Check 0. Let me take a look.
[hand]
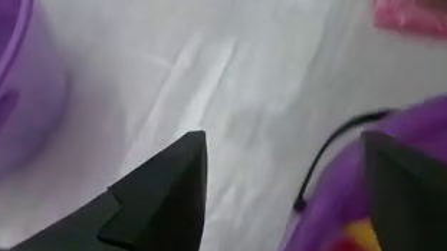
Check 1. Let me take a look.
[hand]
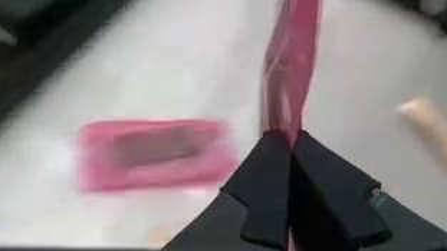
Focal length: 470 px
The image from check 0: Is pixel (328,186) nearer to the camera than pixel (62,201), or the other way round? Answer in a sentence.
Between pixel (62,201) and pixel (328,186), the lens is nearest to pixel (328,186).
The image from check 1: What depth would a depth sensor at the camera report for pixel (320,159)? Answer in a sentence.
The camera is separated from pixel (320,159) by 88 millimeters.
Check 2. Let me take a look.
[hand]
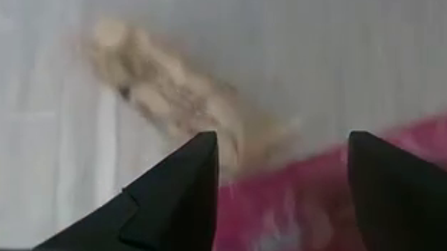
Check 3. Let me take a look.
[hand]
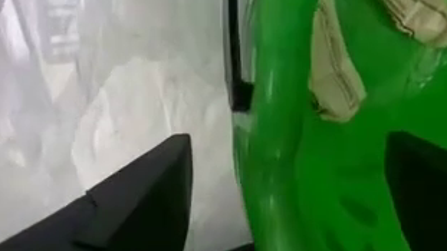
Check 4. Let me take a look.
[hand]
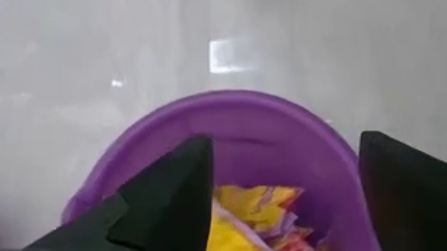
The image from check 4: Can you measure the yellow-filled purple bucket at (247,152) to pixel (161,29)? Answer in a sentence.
The segment joining the yellow-filled purple bucket at (247,152) and pixel (161,29) has a length of 207 millimeters.
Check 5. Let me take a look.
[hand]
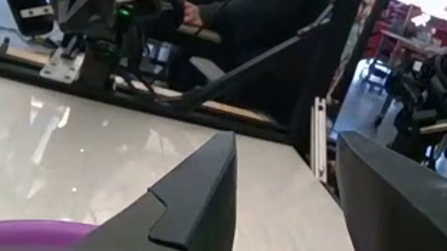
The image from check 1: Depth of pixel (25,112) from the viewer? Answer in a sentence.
The scene depth at pixel (25,112) is 351 millimeters.
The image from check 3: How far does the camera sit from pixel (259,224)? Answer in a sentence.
From the look of it, pixel (259,224) is 93 millimeters from the camera.
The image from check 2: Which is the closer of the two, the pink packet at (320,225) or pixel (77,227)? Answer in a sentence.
From the camera's viewpoint, the closer of the pink packet at (320,225) and pixel (77,227) is pixel (77,227).
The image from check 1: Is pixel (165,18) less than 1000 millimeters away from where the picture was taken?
yes
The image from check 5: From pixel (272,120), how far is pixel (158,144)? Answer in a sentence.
The straight-line distance between pixel (272,120) and pixel (158,144) is 306 millimeters.
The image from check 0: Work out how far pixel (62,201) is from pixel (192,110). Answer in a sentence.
The segment joining pixel (62,201) and pixel (192,110) has a length of 88 millimeters.
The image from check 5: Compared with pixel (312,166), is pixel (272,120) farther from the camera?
yes
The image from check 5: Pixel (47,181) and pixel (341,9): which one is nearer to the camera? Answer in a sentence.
Comparing how far pixel (47,181) and pixel (341,9) are from the camera, the nearer is pixel (47,181).
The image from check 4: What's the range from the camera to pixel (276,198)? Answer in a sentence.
Seen from the camera, pixel (276,198) lies at a depth of 315 millimeters.
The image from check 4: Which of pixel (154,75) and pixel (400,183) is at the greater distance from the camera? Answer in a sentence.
Of pixel (154,75) and pixel (400,183), the one with the larger depth is pixel (154,75).
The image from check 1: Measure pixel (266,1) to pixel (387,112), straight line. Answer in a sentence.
Measured in 3D, the distance from pixel (266,1) to pixel (387,112) is 175 millimeters.
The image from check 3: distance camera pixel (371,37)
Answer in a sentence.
Pixel (371,37) sits 196 millimeters from the camera.
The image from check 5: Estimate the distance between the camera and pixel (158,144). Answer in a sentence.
The distance between the lens and pixel (158,144) is 649 millimeters.
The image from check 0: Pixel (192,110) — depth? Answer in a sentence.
Pixel (192,110) sits 283 millimeters from the camera.
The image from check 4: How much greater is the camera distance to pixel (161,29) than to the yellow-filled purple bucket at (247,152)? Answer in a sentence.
Behind the yellow-filled purple bucket at (247,152), at a greater camera distance, sits pixel (161,29), by 152 millimeters.
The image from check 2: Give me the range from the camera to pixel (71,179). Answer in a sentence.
The camera is separated from pixel (71,179) by 156 millimeters.
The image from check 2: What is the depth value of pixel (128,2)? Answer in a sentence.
Pixel (128,2) appears at a camera distance of 170 millimeters.
